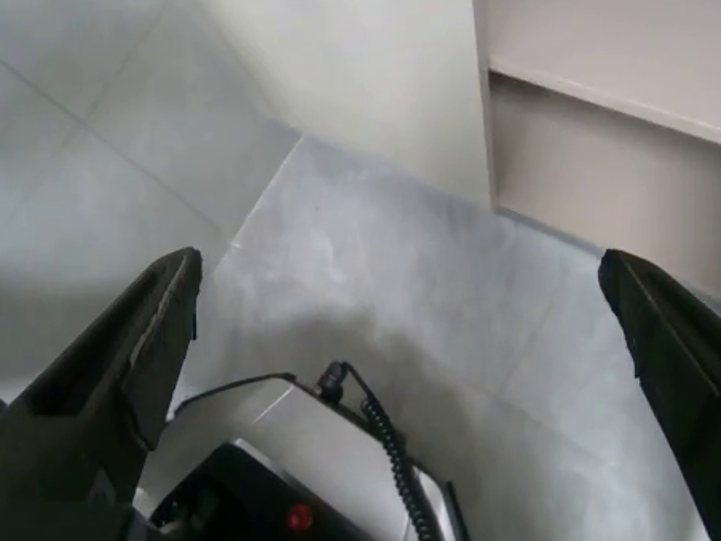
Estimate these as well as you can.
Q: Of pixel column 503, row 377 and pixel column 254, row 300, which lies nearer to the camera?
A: I'd say pixel column 503, row 377.
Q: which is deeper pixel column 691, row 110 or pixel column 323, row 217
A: That's pixel column 323, row 217.
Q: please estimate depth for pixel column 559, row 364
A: Around 73.2 centimeters.
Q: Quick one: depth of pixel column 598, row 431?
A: It's 69.3 centimeters away.
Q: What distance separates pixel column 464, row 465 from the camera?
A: Roughly 74.1 centimeters.
